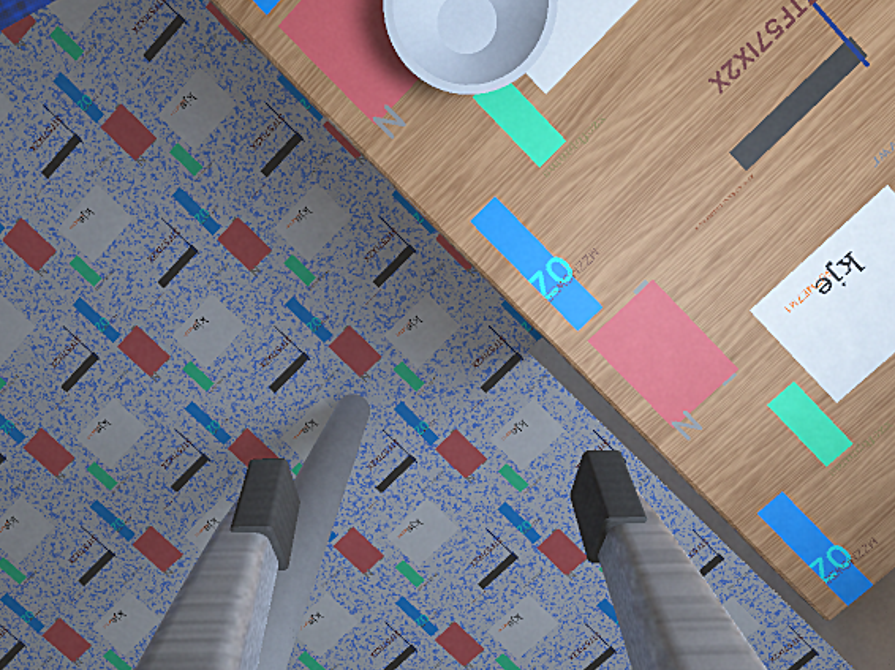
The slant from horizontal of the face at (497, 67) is 43 deg.
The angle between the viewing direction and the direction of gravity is 10 deg.
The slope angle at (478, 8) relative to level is 0 deg.
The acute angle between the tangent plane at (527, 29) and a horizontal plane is 43 deg.
